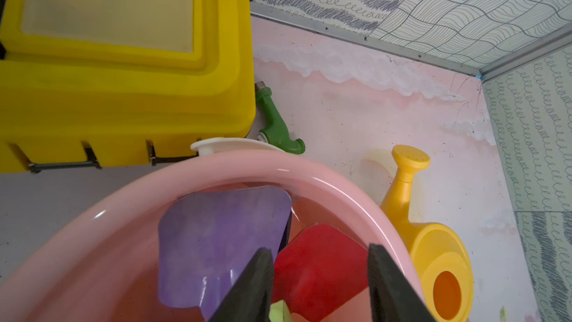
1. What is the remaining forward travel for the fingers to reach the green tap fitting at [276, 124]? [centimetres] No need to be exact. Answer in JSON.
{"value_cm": 22}
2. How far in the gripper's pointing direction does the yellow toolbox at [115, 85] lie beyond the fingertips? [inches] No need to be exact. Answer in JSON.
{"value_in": 2}
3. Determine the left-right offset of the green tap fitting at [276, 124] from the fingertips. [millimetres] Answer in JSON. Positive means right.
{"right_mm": -58}
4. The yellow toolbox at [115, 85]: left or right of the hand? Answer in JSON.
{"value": "left"}
